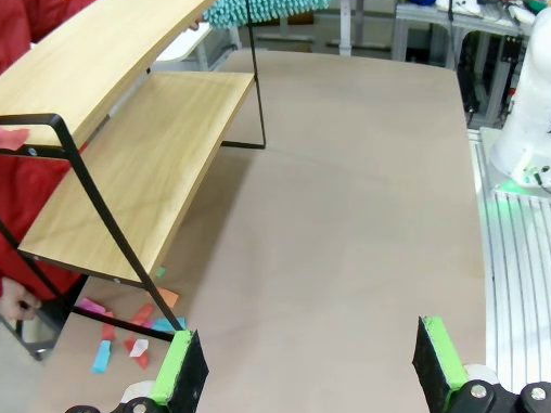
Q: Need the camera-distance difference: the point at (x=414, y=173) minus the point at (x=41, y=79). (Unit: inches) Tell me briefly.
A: About 13.9 inches further away.
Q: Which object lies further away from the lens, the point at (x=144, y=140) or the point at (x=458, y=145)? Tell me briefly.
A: The point at (x=458, y=145) is farther.
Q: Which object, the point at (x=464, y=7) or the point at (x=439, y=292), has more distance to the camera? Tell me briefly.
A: The point at (x=464, y=7) is further.
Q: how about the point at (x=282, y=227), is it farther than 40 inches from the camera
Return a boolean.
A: False
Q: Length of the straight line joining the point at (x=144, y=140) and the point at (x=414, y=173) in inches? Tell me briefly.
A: roughly 17.9 inches
